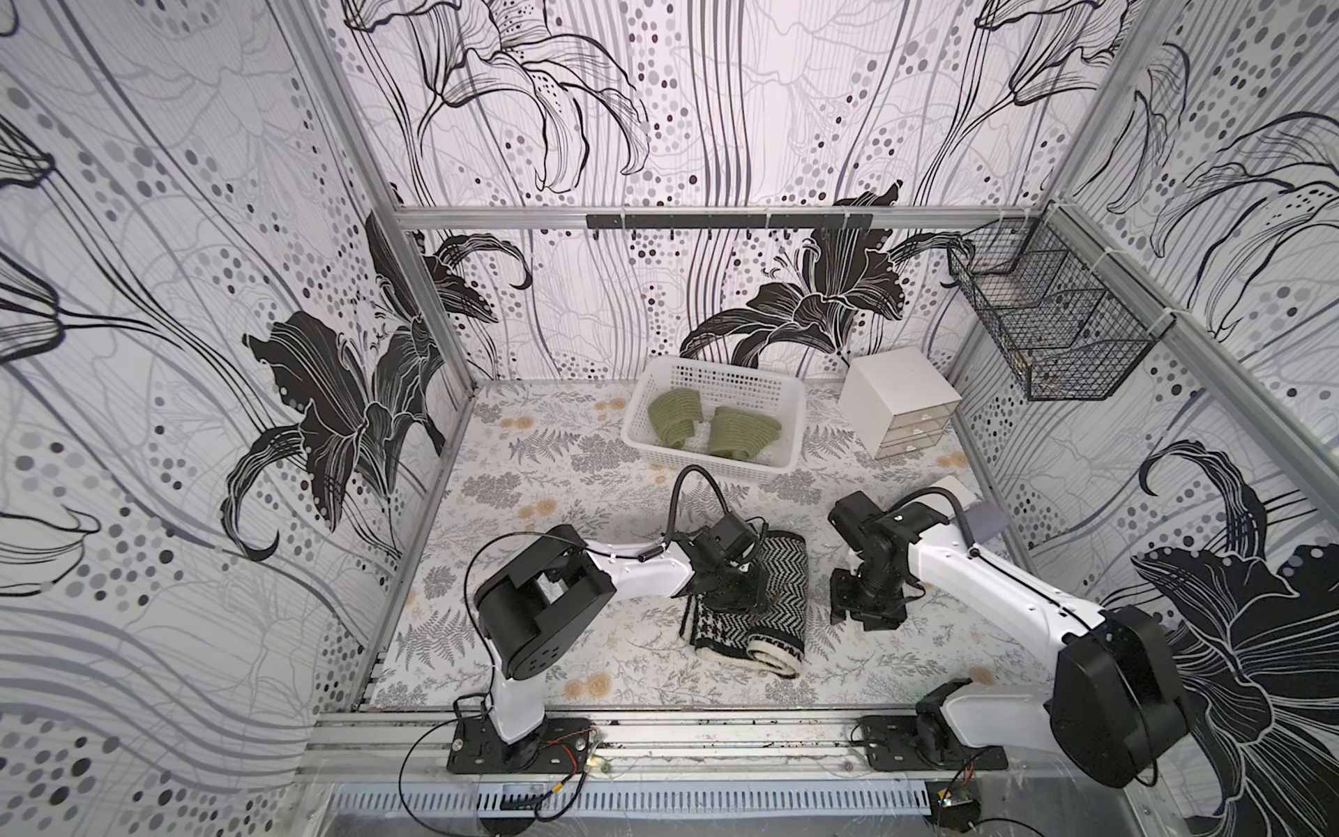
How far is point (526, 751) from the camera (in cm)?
65.4
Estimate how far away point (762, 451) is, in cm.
108.0
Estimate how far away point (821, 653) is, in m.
0.837
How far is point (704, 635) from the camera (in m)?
0.804
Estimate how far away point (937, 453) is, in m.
1.101
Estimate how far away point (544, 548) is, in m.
0.516
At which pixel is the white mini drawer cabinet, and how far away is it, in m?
(897, 402), 0.999 m
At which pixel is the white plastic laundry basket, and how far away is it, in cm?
(753, 418), 105.3 cm
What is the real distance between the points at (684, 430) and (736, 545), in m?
0.376
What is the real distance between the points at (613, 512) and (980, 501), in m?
0.734
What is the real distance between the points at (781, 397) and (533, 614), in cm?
76.9
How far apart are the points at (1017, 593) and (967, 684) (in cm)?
24.6
